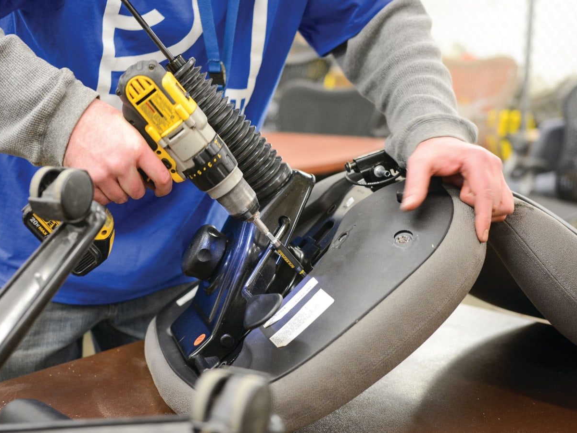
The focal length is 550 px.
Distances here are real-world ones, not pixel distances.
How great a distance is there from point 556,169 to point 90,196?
319 centimetres

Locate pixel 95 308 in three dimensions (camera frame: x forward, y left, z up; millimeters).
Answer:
(836, 297, -141)

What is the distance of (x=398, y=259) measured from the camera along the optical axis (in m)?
0.54

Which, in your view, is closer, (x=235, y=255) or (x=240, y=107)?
(x=235, y=255)

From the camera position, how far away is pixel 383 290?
0.52 metres

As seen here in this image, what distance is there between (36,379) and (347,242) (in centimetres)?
42

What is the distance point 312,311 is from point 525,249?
0.25 meters

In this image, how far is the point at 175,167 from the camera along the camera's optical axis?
62 centimetres

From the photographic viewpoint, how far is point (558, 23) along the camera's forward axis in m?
3.97

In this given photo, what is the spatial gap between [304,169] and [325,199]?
1.07m

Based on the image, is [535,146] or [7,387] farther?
[535,146]

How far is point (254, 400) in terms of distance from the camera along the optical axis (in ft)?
0.96

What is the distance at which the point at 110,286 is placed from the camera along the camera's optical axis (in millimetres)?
811

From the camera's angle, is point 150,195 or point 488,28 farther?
point 488,28

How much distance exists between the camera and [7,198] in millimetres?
782

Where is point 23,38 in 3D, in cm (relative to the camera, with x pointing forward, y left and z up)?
(72, 35, 24)

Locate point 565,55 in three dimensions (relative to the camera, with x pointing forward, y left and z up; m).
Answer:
(4.09, -1.98, 1.15)

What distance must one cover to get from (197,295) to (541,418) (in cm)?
40

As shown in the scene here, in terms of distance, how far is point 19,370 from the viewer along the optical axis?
2.68 feet

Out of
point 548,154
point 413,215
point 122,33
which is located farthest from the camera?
point 548,154

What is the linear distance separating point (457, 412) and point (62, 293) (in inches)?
21.8

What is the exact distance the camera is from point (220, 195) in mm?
620

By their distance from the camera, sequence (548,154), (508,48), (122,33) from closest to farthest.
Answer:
(122,33), (548,154), (508,48)
